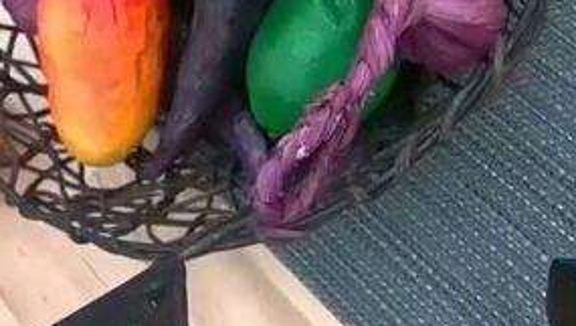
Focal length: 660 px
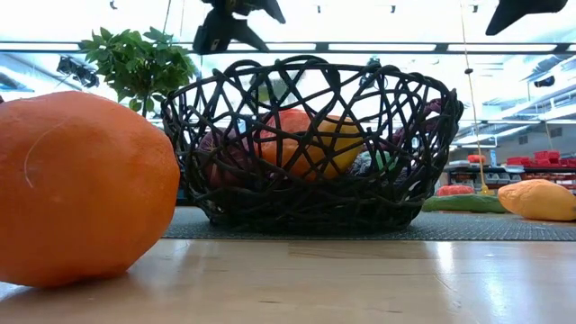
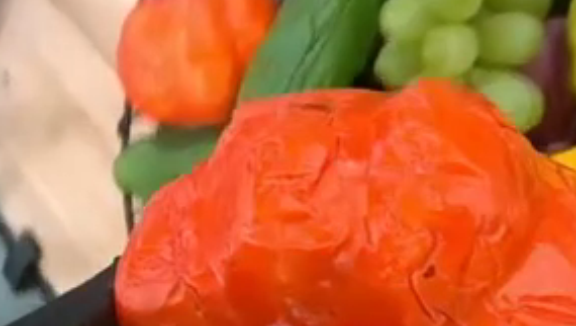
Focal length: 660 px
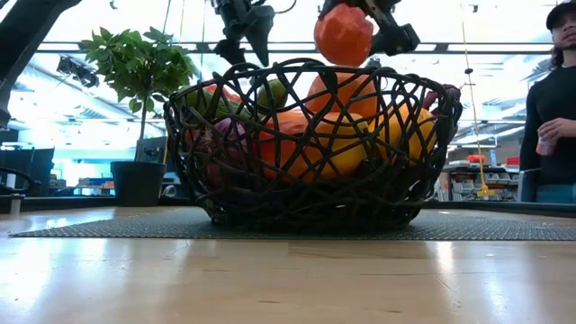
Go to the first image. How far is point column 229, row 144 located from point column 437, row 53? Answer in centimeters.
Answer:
11.7cm
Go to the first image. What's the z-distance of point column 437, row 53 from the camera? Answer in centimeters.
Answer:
26.8cm
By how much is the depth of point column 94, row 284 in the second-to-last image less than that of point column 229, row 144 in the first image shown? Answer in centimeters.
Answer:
23.9cm
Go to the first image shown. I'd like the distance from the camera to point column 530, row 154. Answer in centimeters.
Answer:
31.5cm
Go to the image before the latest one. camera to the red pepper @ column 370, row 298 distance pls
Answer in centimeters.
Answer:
7.6cm
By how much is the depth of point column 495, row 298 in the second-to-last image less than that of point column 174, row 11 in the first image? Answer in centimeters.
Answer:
26.5cm
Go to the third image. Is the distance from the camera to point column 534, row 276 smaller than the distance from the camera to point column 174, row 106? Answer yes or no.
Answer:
Yes
